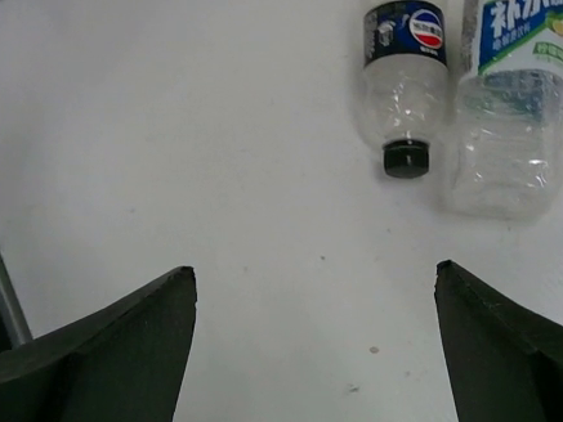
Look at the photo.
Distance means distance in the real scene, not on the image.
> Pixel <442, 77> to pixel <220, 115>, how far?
about 18.2cm
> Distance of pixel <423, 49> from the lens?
about 31.8cm
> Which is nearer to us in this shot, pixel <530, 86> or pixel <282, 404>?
pixel <530, 86>
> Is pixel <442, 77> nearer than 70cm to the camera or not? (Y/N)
Y
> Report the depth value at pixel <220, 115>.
about 41.9cm
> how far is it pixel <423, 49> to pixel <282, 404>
about 24.3cm
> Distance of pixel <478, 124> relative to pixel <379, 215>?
about 8.9cm
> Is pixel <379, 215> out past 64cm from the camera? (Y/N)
N
